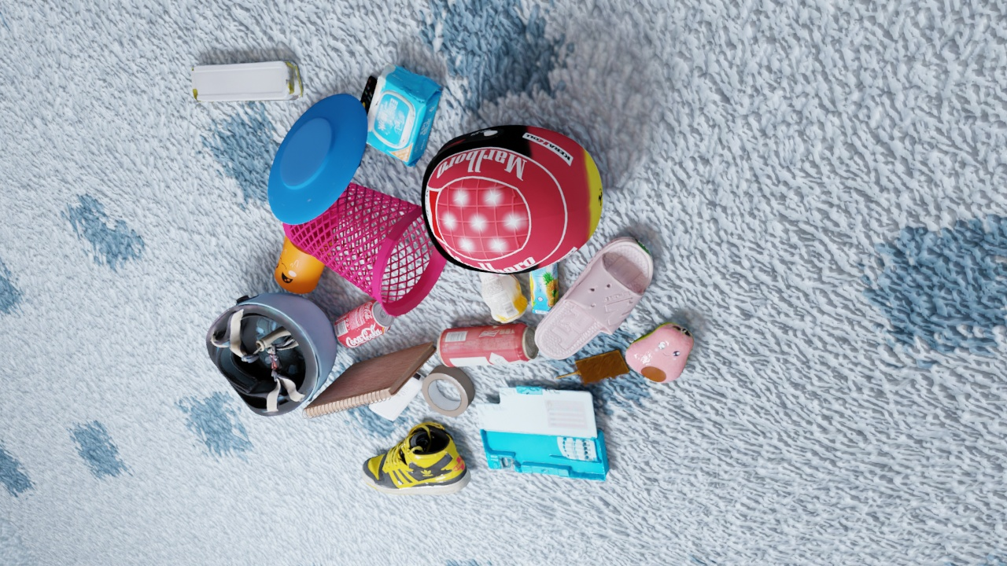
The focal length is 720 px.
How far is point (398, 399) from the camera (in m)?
1.353
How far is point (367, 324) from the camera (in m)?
1.269
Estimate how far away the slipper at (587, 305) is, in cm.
107.7
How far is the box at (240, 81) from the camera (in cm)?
119.8
